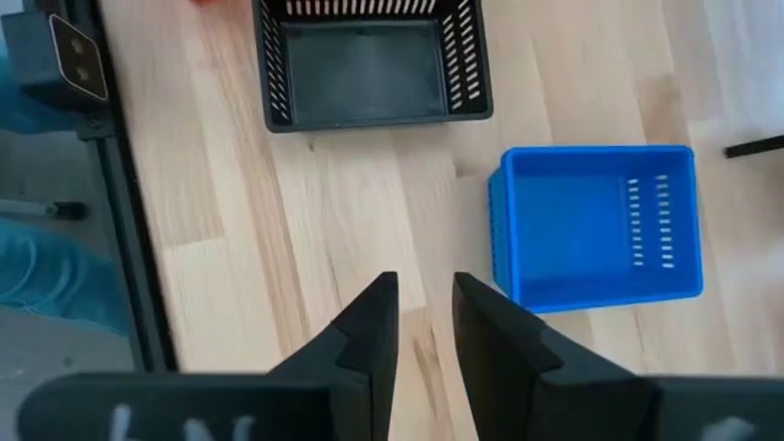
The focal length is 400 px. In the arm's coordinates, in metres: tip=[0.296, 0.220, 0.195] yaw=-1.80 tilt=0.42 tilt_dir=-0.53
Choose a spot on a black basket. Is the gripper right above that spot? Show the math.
Black basket: at (365, 61)
Spot straight below the gripper: (370, 255)
Error right in the image ≈ -0.006 m
Error up in the image ≈ 0.156 m
Image right, in the arm's axes = (cos(yaw), sin(yaw)) = (cos(-1.80), sin(-1.80)) = (-0.227, -0.974)
Image up, in the arm's axes = (-sin(yaw), cos(yaw)) = (0.974, -0.227)
Move = error right × image right + error up × image up = -0.006 × (-0.227, -0.974) + 0.156 × (0.974, -0.227) = (0.153, -0.030) m
Goal = tip + move = (0.296, 0.220) + (0.153, -0.030) = (0.449, 0.190) m
Length of the move = √(0.153² + (-0.030)²) = 0.156 m
Lined up (within 0.02 m)? 0.156 ≥ 0.02, so no
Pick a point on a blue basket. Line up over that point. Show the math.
Blue basket: at (598, 227)
Spot straight below the gripper: (370, 255)
Error right in the image ≈ 0.204 m
Error up in the image ≈ 0.024 m
Image right, in the arm's axes = (cos(yaw), sin(yaw)) = (cos(-1.80), sin(-1.80)) = (-0.227, -0.974)
Image up, in the arm's axes = (-sin(yaw), cos(yaw)) = (0.974, -0.227)
Move = error right × image right + error up × image up = 0.204 × (-0.227, -0.974) + 0.024 × (0.974, -0.227) = (-0.023, -0.204) m
Goal = tip + move = (0.296, 0.220) + (-0.023, -0.204) = (0.273, 0.016) m
Length of the move = √((-0.023)² + (-0.204)²) = 0.205 m
Lined up to begin with (within 0.02 m)? 0.205 ≥ 0.02, so no
